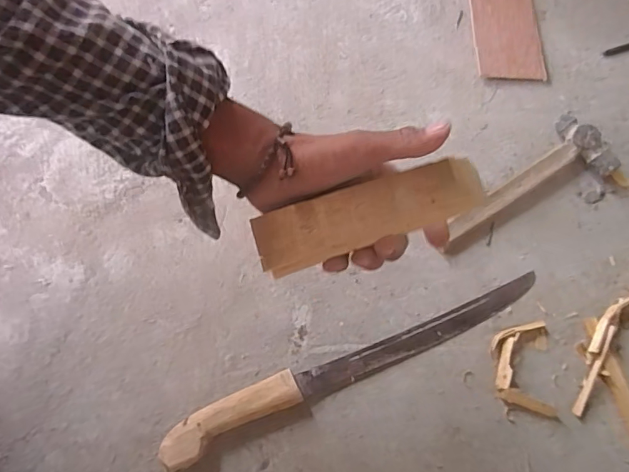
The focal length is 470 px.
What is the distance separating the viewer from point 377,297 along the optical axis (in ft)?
1.799

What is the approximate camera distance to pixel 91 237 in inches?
23.30

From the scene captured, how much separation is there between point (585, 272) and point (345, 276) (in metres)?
0.284

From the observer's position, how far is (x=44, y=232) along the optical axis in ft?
1.941

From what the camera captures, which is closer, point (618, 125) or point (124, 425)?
point (124, 425)

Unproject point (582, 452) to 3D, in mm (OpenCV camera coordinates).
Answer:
(276, 223, 485)

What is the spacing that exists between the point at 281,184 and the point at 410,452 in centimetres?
33.8

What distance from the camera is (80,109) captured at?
271 mm

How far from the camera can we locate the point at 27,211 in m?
0.601

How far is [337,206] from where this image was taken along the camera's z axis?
0.310 m

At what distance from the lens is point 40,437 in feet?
1.677

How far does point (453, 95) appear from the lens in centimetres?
64.0

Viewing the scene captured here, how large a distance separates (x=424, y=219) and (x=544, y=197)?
0.350 meters

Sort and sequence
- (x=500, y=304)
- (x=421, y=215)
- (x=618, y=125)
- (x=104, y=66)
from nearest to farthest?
1. (x=104, y=66)
2. (x=421, y=215)
3. (x=500, y=304)
4. (x=618, y=125)

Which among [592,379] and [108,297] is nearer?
[592,379]

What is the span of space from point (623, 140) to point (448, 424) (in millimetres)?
436

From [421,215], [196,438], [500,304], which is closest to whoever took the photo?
[421,215]

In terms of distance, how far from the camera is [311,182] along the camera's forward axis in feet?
1.007

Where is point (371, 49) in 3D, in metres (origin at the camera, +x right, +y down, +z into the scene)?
(0.082, -0.272, 0.681)

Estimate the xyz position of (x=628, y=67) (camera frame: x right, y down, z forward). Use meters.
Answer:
(0.444, -0.239, 0.654)

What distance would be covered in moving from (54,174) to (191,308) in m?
0.263

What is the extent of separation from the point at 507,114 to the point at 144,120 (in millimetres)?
508

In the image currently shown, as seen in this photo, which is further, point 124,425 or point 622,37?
point 622,37
